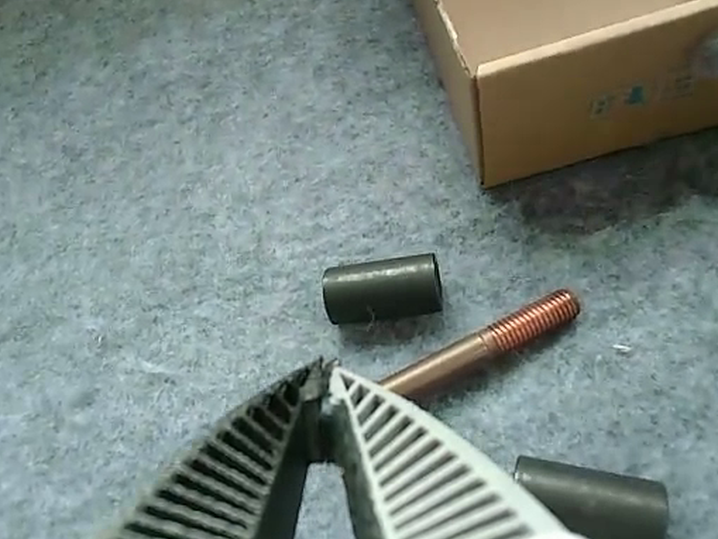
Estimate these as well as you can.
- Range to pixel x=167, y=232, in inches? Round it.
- 9in
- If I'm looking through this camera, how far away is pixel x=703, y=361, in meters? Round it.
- 0.17m
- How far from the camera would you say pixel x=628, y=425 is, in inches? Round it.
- 7in
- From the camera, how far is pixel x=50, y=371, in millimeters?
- 217mm
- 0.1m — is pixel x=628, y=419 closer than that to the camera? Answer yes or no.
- no
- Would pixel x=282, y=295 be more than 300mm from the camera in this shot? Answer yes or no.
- no
